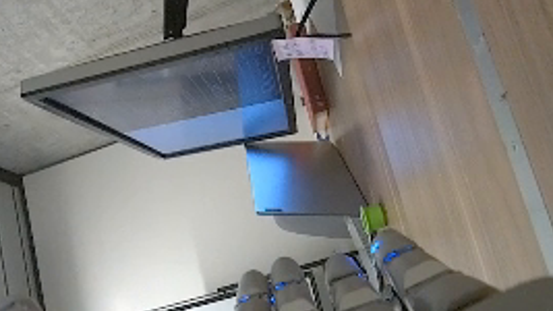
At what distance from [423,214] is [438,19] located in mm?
195

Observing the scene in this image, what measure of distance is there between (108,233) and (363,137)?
1921 mm

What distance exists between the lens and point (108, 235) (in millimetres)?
2320

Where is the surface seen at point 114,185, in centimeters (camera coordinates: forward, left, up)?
(238.7, 87.8, -14.7)

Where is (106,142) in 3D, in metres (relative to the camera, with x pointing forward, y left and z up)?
(2.419, 0.927, 0.068)

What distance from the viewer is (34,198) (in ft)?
7.857

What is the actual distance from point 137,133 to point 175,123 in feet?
0.272

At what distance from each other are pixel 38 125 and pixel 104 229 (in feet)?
1.984

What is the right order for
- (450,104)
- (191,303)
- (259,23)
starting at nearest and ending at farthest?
(450,104)
(259,23)
(191,303)

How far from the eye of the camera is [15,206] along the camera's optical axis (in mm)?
2288

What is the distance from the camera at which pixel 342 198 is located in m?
1.027

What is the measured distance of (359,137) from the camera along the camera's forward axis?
2.585ft

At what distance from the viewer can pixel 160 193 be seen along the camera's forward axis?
236.1 cm

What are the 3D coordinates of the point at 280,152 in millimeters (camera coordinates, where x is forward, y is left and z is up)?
(1157, -3, 2)

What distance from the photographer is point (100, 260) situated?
2.288 meters

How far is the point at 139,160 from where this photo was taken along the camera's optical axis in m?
2.413

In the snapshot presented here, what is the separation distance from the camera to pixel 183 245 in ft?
7.507

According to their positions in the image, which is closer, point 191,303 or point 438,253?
point 438,253

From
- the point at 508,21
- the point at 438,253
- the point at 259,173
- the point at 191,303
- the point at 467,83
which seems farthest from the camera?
the point at 191,303

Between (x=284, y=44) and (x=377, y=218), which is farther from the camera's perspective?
(x=377, y=218)

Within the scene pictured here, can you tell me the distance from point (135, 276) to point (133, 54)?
6.131 feet

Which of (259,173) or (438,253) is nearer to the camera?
(438,253)

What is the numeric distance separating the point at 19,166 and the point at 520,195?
2566 mm
